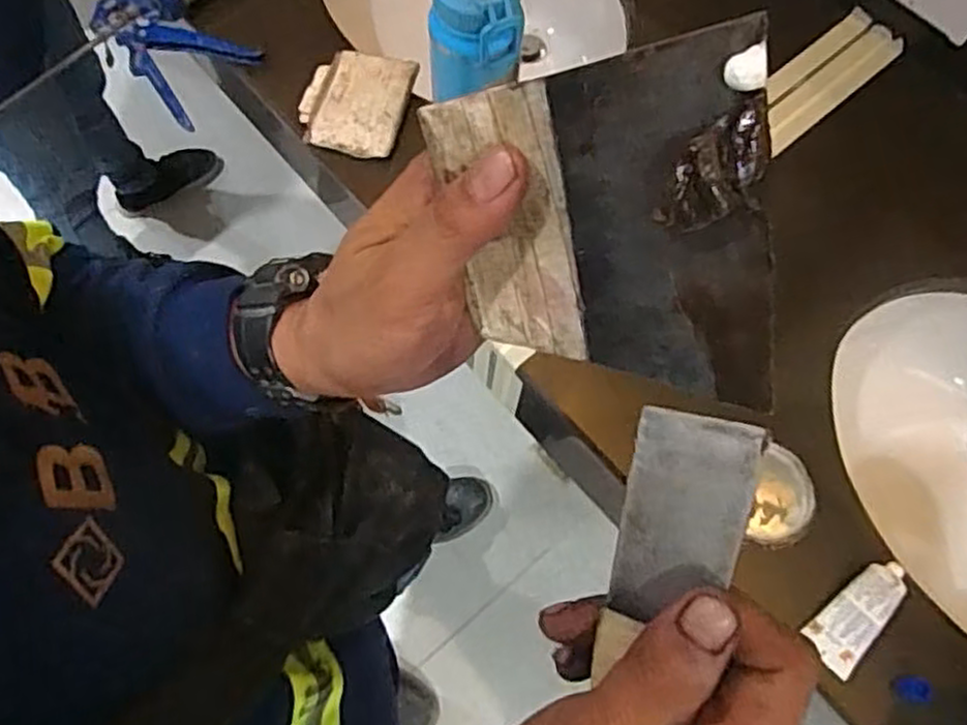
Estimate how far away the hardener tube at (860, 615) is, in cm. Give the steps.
Edge pixels: (904, 574), (819, 659)
True size ≈ 9.9 cm
Size in the image = sqrt((904 - 819)^2 + (659 - 574)^2) = 120 px
Focal length ≈ 750 px
Depth = focal length * true size / size in the image = 750 * 9.9 / 120 = 61.9 cm
